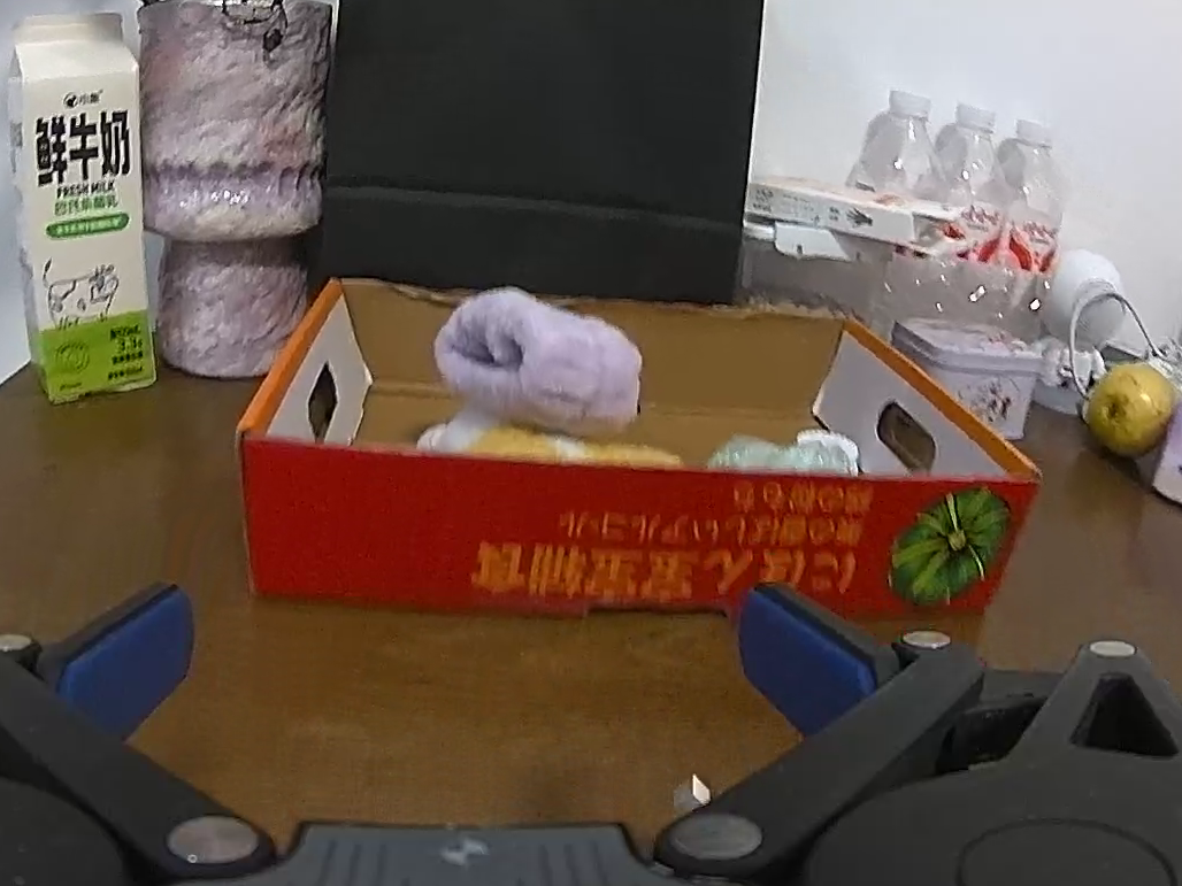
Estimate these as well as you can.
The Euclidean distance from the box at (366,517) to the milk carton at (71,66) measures 0.33 meters.
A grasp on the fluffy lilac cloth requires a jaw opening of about 0.05 meters.
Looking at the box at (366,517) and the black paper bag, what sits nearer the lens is the box.
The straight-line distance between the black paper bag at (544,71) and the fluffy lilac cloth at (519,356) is 0.22 meters.
